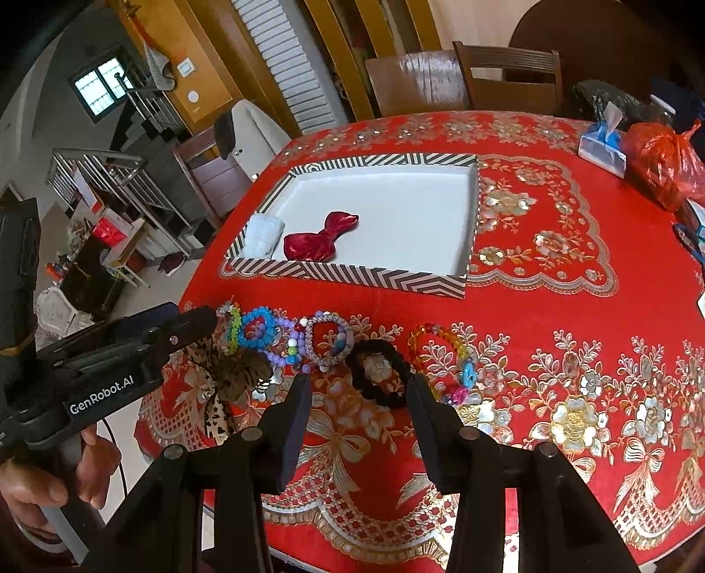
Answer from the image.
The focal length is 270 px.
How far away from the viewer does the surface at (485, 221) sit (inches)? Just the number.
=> 11.6
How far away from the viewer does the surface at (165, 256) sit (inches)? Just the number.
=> 88.3
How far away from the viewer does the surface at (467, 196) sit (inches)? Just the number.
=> 12.6
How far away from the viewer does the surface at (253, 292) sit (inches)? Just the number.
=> 13.9
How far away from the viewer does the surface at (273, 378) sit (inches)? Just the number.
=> 10.8
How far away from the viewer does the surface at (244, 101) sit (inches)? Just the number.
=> 26.9
